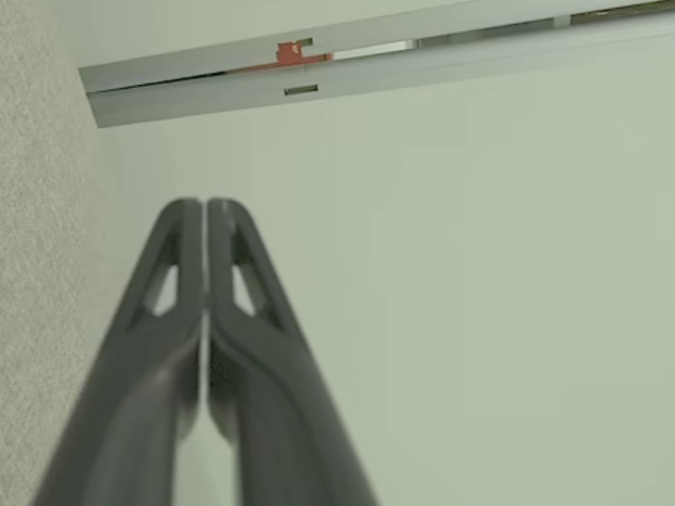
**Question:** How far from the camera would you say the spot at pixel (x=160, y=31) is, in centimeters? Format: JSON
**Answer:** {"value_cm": 70.0}

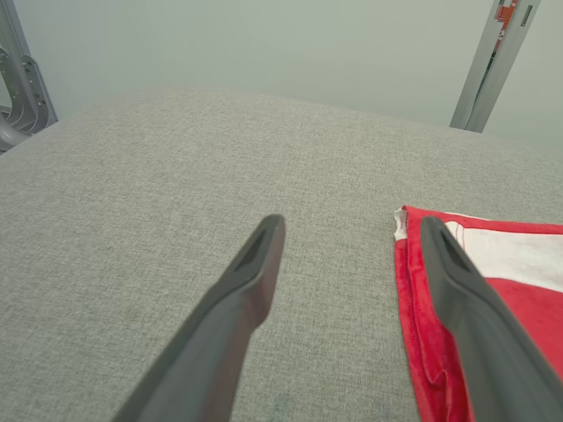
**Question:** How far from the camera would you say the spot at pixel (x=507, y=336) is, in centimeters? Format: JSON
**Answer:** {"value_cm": 6.0}

